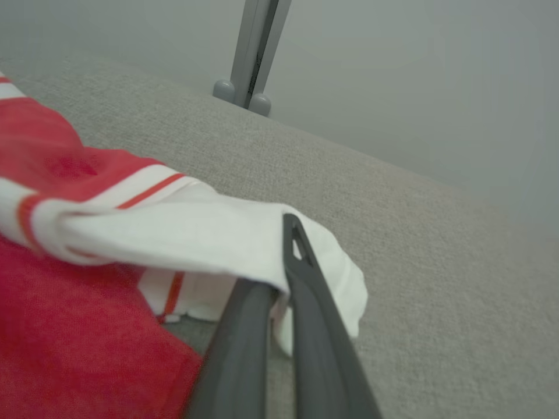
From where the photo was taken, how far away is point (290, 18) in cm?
43.0

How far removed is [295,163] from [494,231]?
191 mm

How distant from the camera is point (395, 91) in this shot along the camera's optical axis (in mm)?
473

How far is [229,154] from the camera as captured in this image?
196mm

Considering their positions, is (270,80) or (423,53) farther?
(270,80)

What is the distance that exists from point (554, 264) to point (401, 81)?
13.50 inches

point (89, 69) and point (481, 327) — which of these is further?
point (89, 69)

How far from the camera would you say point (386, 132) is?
52.8cm

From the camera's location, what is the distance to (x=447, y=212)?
24.3 cm

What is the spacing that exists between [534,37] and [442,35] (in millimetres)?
130

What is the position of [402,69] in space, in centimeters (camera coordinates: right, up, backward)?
(19.8, 22.6, -44.8)

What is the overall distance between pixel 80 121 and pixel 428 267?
23.5 cm

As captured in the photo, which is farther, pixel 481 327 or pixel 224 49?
pixel 224 49

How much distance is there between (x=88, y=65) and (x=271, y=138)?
0.526 feet

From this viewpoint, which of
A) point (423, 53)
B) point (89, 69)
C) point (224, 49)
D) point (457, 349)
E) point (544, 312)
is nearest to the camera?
point (457, 349)

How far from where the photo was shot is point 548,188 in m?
0.538

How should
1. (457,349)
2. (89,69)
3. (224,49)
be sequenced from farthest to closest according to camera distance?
(224,49) > (89,69) > (457,349)

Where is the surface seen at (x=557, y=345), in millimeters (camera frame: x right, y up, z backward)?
(182, -89, -174)

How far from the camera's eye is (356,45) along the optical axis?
1.435 ft

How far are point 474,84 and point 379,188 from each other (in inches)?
14.29

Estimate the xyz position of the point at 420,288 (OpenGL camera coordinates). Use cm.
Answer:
(8.4, -4.7, -16.8)

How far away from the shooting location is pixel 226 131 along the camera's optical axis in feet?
0.717

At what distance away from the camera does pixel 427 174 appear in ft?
1.870
